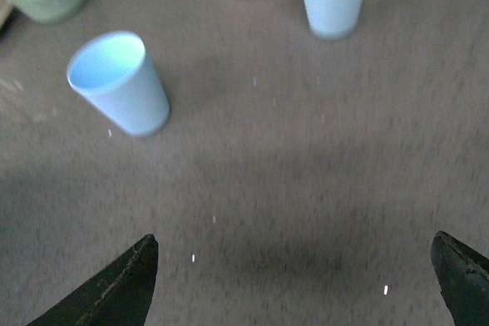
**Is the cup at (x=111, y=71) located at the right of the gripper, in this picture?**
No.

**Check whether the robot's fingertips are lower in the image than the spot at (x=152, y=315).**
No.

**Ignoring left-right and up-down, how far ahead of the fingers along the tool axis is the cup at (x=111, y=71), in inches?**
Looks like 10.9 in.

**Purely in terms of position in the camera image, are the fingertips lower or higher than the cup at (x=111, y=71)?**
In the camera image, the fingertips appear lower than the cup at (x=111, y=71).

